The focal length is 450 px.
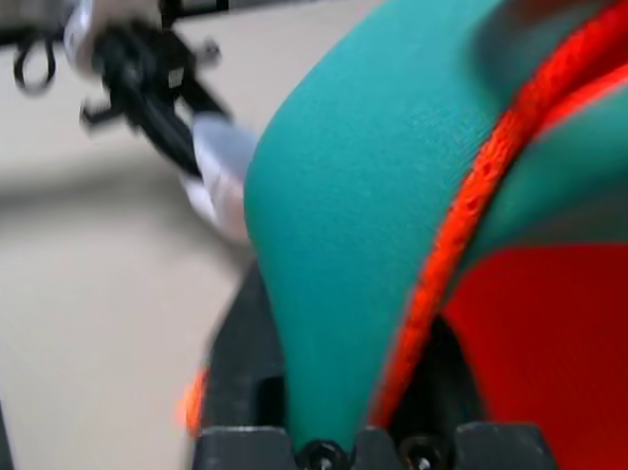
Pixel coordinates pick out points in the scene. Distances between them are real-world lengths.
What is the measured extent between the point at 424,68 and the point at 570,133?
0.02m

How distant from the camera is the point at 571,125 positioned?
63mm

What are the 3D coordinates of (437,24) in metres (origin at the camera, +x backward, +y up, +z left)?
(-0.071, 0.033, -0.019)

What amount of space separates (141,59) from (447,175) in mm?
312

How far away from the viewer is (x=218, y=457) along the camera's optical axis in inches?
2.37

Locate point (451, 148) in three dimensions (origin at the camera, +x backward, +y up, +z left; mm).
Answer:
(-66, 12, -20)

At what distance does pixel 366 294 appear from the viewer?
0.07 metres

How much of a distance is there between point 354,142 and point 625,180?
0.124ft

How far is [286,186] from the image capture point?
0.259 ft

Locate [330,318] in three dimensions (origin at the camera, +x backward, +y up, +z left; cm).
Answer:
(-7.5, -1.4, -0.3)

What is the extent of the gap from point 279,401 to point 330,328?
18 millimetres

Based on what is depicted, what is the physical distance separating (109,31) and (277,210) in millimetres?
316

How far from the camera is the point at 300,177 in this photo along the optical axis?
7.7 cm

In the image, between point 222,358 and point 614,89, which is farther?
point 222,358

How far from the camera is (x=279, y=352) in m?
0.09

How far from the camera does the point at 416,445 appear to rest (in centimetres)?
6.6

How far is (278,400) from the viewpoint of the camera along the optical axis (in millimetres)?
81

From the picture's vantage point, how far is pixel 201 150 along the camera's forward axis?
0.28 m
